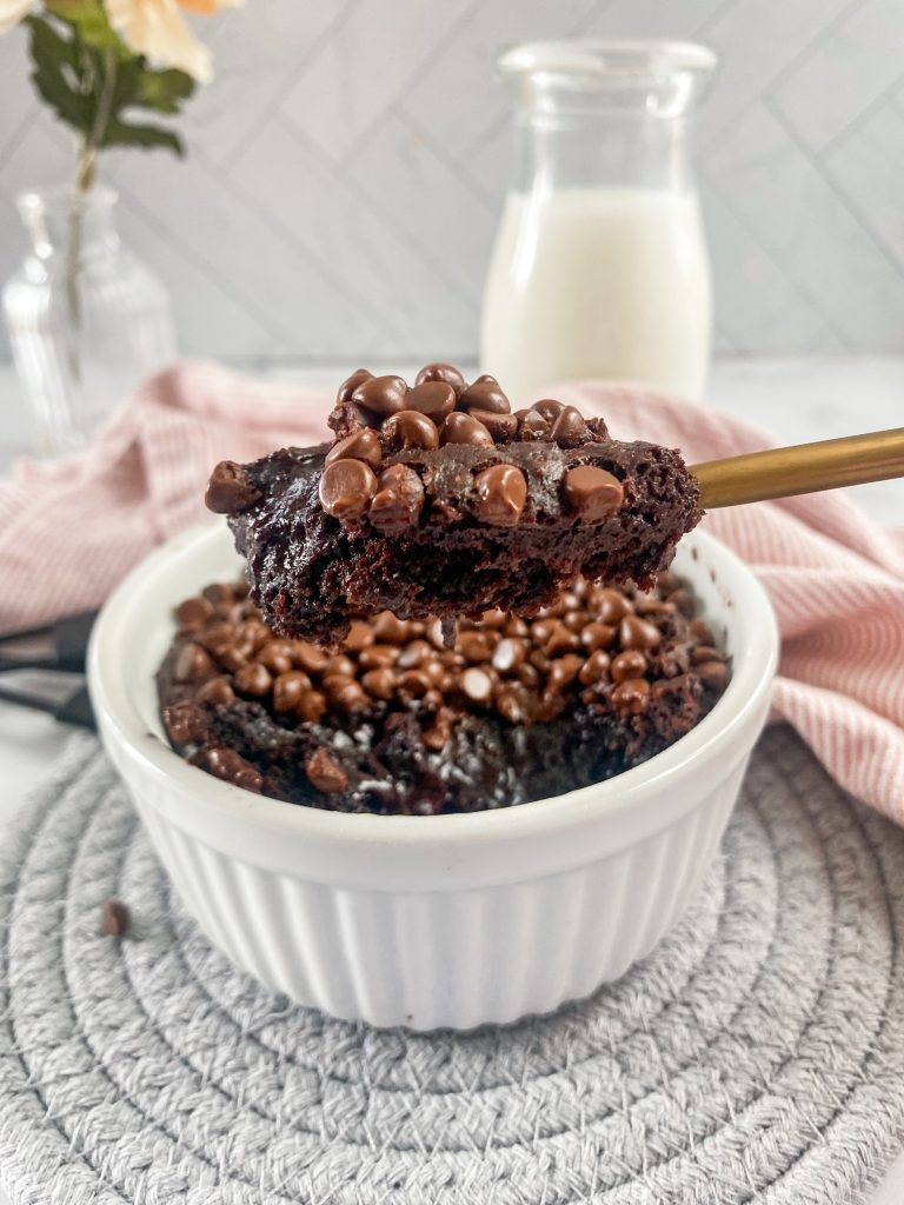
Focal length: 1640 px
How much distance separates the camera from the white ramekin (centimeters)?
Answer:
20.7
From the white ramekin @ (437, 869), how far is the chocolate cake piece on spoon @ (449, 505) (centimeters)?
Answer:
4.6
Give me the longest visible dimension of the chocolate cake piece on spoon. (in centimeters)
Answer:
6.0
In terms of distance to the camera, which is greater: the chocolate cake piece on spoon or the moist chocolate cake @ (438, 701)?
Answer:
moist chocolate cake
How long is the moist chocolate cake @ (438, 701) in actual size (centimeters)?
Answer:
8.1
